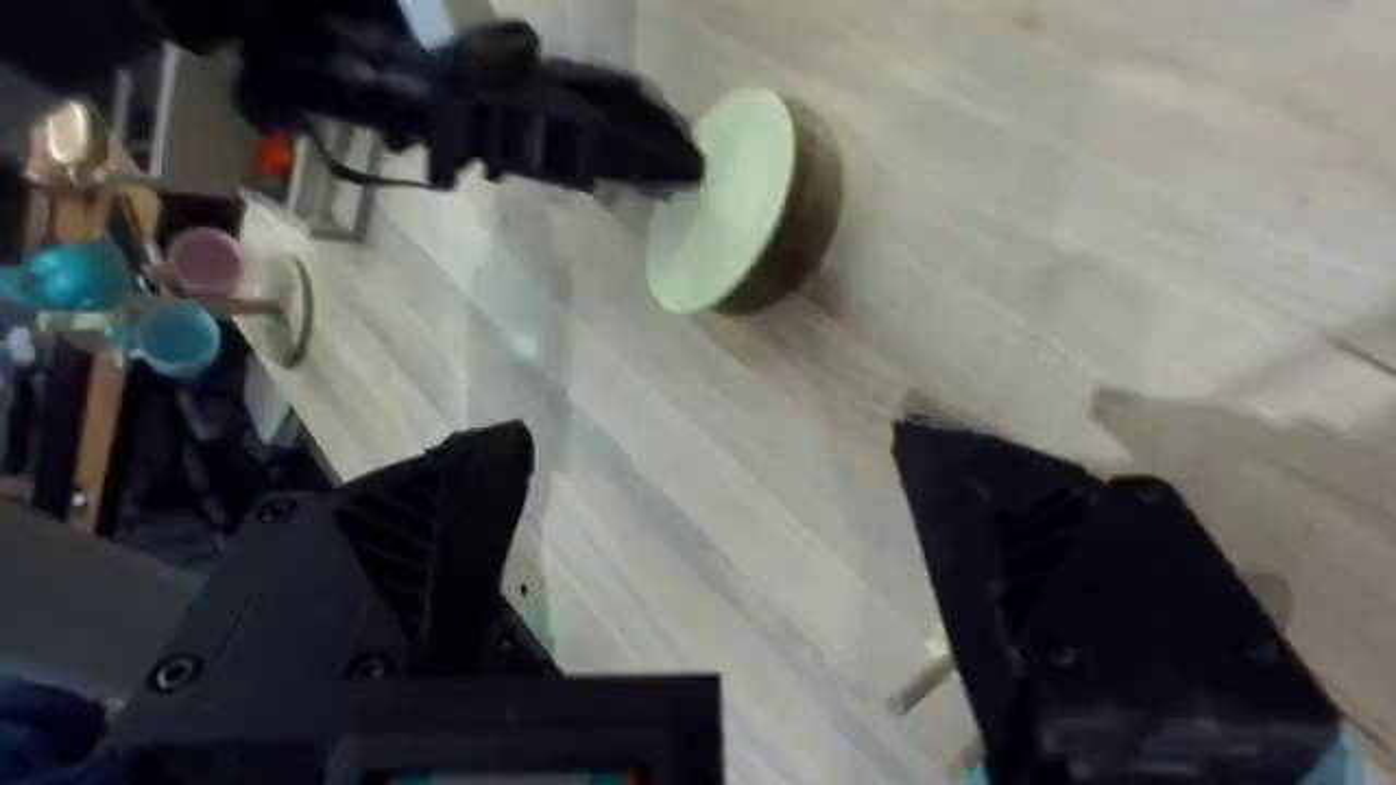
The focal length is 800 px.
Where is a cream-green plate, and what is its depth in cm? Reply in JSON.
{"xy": [714, 221], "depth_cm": 40.1}
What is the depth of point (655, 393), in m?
0.448
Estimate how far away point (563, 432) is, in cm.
49.9
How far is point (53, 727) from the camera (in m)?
1.494
